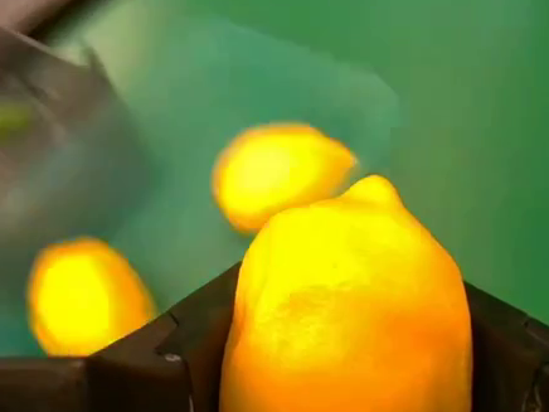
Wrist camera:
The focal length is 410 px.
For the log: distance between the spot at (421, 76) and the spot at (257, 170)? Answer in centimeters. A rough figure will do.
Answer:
It comes to 14 cm.
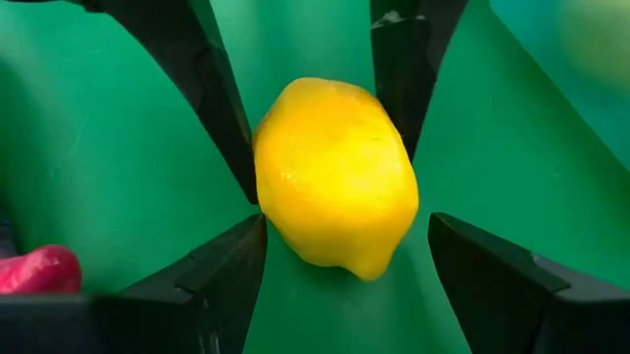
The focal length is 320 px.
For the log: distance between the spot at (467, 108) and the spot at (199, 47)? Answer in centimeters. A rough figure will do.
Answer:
It comes to 14 cm.
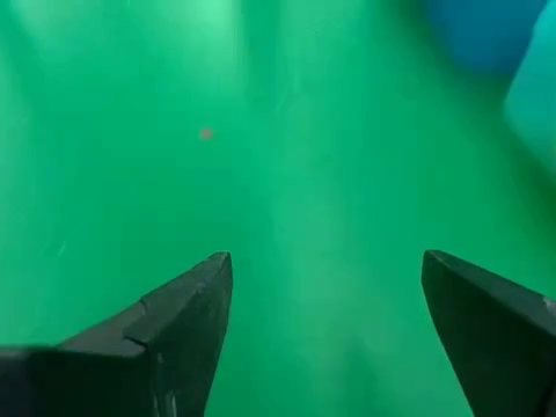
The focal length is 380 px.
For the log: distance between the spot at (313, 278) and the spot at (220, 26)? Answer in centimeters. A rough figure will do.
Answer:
It comes to 21 cm.
